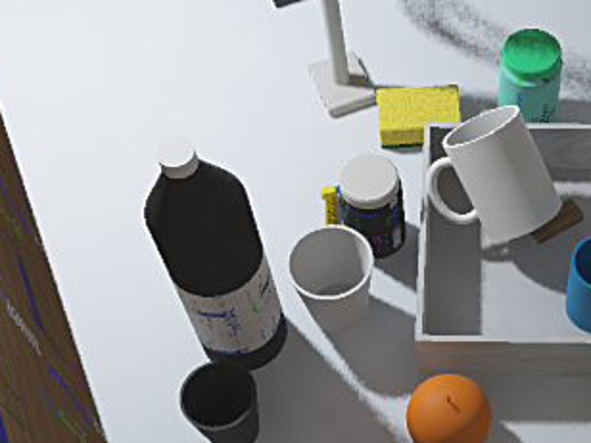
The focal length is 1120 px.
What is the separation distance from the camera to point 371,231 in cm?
114.5

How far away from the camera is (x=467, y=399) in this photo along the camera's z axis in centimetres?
101.7

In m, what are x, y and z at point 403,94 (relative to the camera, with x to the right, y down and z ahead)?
(0.122, -0.142, 1.270)

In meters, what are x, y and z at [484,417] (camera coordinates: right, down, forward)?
(0.173, 0.181, 1.020)

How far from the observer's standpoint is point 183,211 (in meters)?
0.936

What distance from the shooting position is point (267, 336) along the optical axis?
3.642 feet

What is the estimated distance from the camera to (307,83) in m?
1.341

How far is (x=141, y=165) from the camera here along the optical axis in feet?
4.280

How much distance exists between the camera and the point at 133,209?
1.273 meters

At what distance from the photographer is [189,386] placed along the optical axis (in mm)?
1060

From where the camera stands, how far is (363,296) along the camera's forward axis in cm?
110.5
